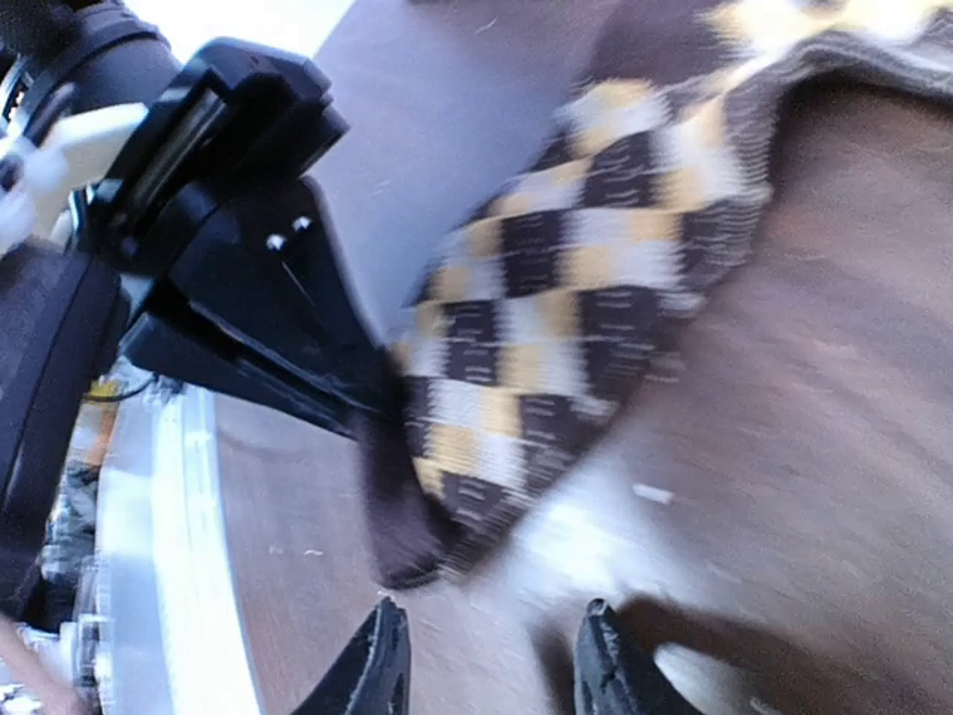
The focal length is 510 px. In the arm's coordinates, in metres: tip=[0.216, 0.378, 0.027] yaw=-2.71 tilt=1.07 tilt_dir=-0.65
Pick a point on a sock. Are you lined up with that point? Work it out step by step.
Sock: at (581, 268)
Where the gripper would land, going straight down: (542, 620)
Error right in the image ≈ 0.025 m
Error up in the image ≈ 0.076 m
Image right, in the arm's axes = (cos(yaw), sin(yaw)) = (cos(-2.71), sin(-2.71)) = (-0.908, -0.418)
Image up, in the arm's axes = (-sin(yaw), cos(yaw)) = (0.418, -0.908)
Move = error right × image right + error up × image up = 0.025 × (-0.908, -0.418) + 0.076 × (0.418, -0.908) = (0.009, -0.079) m
Goal = tip + move = (0.216, 0.378) + (0.009, -0.079) = (0.225, 0.299) m
Length of the move = √(0.009² + (-0.079)²) = 0.080 m
Lined up (within 0.02 m)? 0.080 ≥ 0.02, so no
